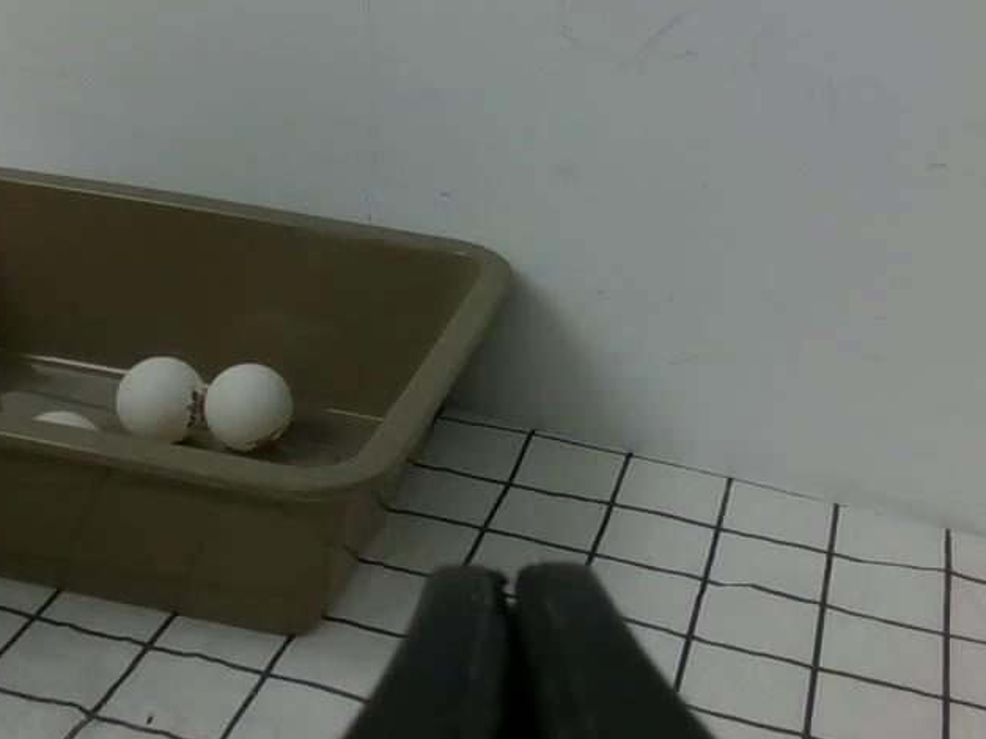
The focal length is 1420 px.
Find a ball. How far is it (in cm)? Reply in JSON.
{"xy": [249, 400], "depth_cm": 63.7}
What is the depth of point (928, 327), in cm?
60.5
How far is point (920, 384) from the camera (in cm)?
61.6
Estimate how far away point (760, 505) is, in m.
0.648
